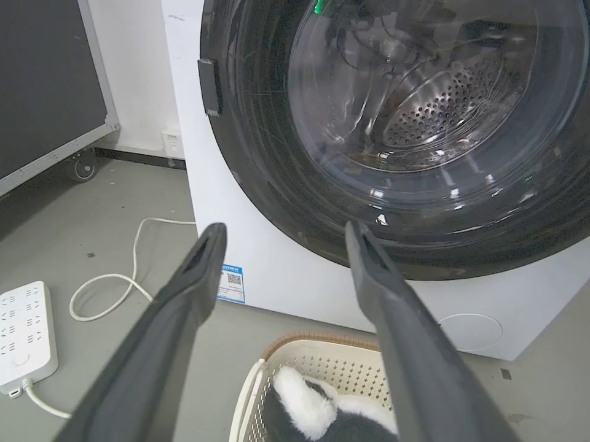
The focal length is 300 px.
How far does the dark rectangular fitting @ (209, 86) lie from the point of view of this shot, in centimeters? Roughly is fine. Format: JSON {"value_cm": 33}
In terms of distance from the camera, by what margin does the spot at (527, 377) exceed the spot at (243, 75), in centimeters? Roughly is fine. Format: JSON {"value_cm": 22}
Let me check the distance from the dark rectangular fitting @ (209, 86) to the spot at (527, 377). Measure in centimeters. Roughly is fine. Format: JSON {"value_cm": 73}
Does the camera see the spot at (133, 85) at a greater distance than the spot at (345, 345)? Format: JSON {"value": true}
Distance from camera: which is greater, the spot at (454, 133) or the spot at (52, 162)? Format: JSON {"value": "spot at (52, 162)"}
How far from the camera would you say the spot at (242, 264) is, in centimeters? Roughly is fine. Format: JSON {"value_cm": 55}
